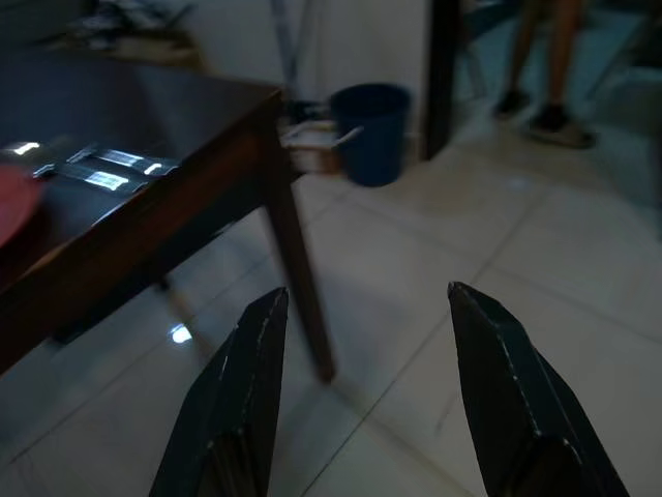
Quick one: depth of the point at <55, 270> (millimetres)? About 338 millimetres.
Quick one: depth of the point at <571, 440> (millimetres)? About 66 millimetres.
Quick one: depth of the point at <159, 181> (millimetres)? About 398 millimetres.
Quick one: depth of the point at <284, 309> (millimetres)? About 109 millimetres.
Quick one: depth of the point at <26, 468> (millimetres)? About 880 millimetres.
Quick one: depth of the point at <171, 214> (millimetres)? About 424 millimetres.
